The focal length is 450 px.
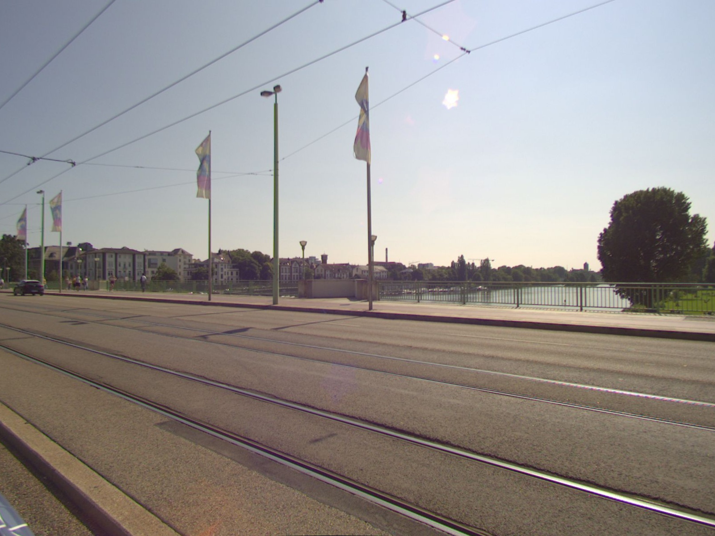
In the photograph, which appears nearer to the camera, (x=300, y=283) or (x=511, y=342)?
(x=511, y=342)

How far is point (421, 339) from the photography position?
1056 cm

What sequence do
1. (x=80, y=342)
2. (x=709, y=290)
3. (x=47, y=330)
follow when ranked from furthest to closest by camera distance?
(x=709, y=290), (x=47, y=330), (x=80, y=342)

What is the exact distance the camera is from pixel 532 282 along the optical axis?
747 inches

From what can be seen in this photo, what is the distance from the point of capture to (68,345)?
29.0 feet

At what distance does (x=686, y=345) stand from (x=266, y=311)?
15.4m

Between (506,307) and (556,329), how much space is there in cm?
582

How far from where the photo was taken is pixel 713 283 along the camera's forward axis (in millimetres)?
15347

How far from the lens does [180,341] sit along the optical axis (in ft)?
31.4

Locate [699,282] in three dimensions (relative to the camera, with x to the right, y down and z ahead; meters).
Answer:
(11.47, 0.49, 15.58)

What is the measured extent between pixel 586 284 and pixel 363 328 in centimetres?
995

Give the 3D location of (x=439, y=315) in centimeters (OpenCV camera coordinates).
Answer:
(288, 164, 1602)

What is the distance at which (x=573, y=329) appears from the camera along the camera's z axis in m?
13.1

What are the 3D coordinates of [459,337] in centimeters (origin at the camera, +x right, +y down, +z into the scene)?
(251, 168, 1119)

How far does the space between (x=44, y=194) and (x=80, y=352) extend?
162 ft

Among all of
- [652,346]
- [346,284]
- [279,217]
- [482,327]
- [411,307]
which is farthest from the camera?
[346,284]

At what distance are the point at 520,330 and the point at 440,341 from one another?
13.0 ft

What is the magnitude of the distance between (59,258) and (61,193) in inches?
250

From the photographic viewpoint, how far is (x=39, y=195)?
4696cm

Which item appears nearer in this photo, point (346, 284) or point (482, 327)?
point (482, 327)

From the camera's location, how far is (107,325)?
1260 cm

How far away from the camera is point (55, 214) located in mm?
42260

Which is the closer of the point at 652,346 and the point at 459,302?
the point at 652,346
